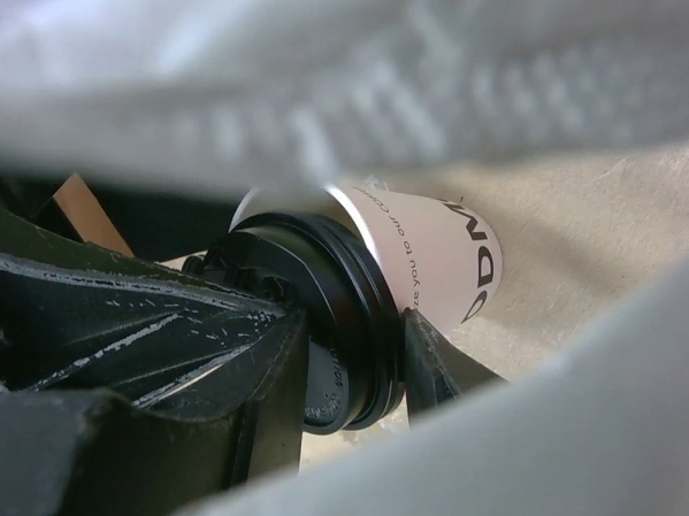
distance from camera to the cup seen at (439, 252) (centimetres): 17.0
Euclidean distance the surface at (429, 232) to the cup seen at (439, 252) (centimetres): 0.8
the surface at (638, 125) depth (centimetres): 17.6
